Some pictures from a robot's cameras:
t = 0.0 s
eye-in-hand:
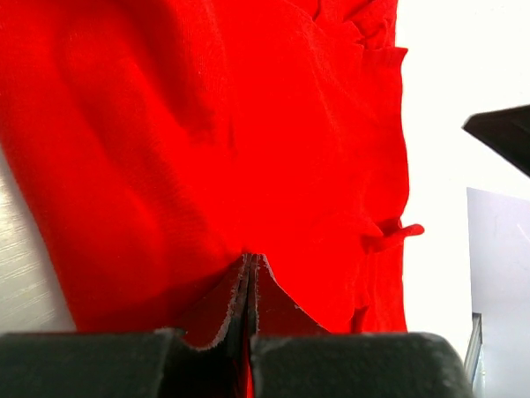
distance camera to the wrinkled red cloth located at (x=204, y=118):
122 millimeters
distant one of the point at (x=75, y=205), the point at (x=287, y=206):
The point at (x=287, y=206)
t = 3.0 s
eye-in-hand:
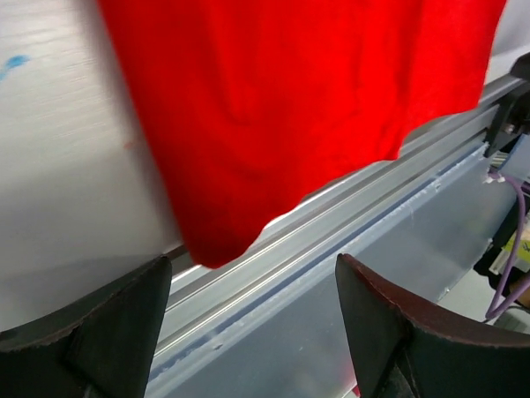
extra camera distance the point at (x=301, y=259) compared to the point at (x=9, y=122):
142 millimeters
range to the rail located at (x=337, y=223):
233 millimeters
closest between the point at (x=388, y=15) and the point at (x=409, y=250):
The point at (x=388, y=15)
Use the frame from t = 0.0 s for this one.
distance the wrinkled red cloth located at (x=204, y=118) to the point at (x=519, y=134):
238 millimeters
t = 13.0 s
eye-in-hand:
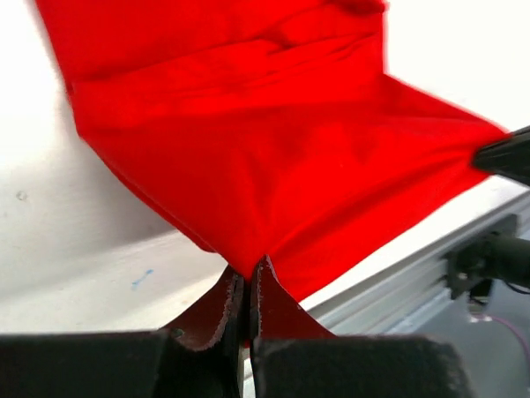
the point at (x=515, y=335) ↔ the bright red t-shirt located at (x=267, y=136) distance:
711 millimeters
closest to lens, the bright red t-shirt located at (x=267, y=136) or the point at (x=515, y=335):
The bright red t-shirt located at (x=267, y=136)
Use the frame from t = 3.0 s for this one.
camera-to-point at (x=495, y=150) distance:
367 millimeters
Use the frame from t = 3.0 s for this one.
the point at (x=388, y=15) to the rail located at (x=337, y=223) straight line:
130 millimeters
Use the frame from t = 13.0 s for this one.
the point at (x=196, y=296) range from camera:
239 millimeters
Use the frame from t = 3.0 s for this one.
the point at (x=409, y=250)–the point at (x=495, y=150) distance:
144 millimeters
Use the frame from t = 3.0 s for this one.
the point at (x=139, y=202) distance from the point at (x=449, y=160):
291 millimeters
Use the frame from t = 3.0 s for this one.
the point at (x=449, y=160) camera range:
313 millimeters
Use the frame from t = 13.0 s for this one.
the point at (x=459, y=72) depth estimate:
385 millimeters
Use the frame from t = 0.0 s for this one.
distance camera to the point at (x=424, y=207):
392 millimeters
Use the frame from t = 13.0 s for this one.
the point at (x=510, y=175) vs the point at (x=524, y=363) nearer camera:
The point at (x=510, y=175)
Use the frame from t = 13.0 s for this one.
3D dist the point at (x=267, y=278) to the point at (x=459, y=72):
391 millimeters
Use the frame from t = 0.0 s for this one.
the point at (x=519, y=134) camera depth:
241 millimeters
